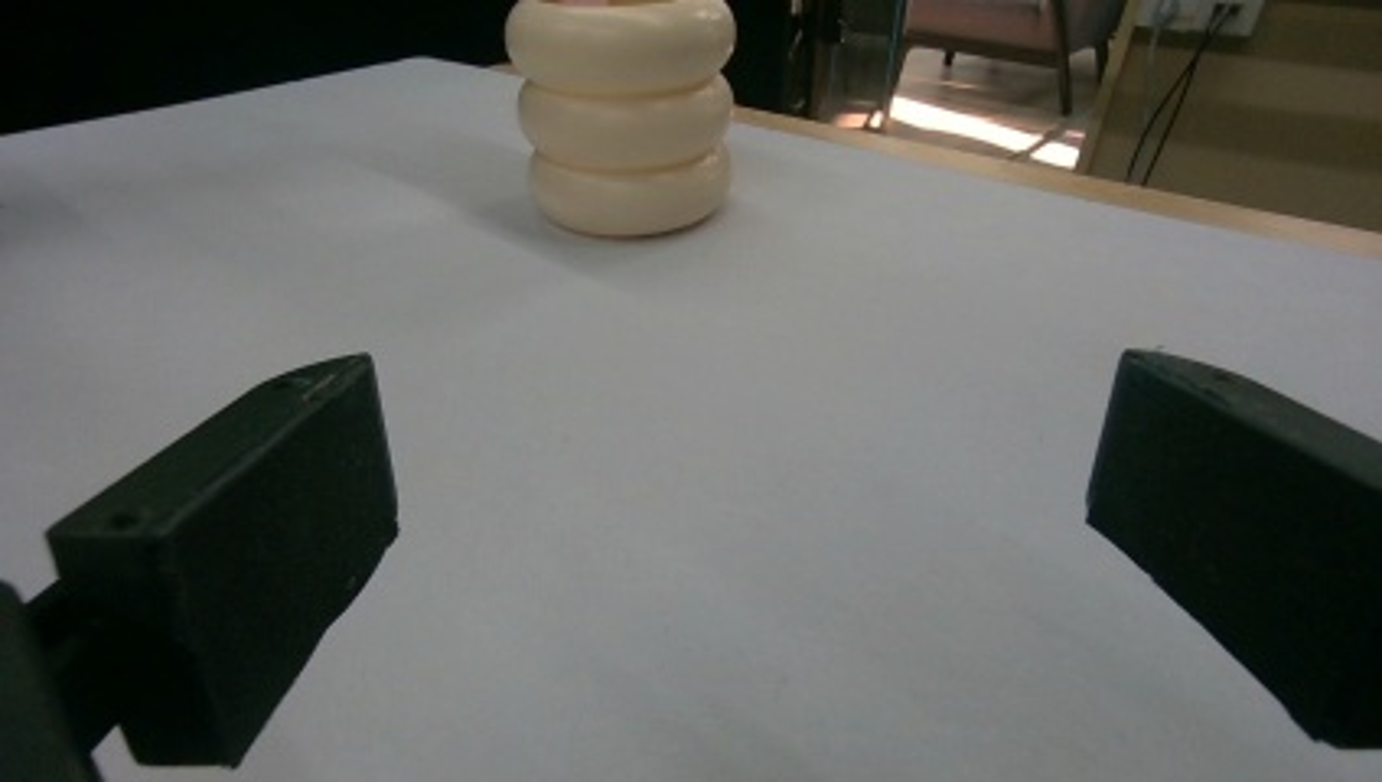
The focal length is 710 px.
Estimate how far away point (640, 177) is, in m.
0.32
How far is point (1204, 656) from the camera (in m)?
0.16
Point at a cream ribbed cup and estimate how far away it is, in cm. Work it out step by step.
Location: (624, 112)
Opposite edges: (519, 118), (728, 118)
Apparent size = 728 − 519 = 209 px
Actual size ≈ 9.5 cm
Depth = focal length × actual size ÷ apparent size = 710 × 9.5 ÷ 209 = 32.3 cm
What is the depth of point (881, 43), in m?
1.92
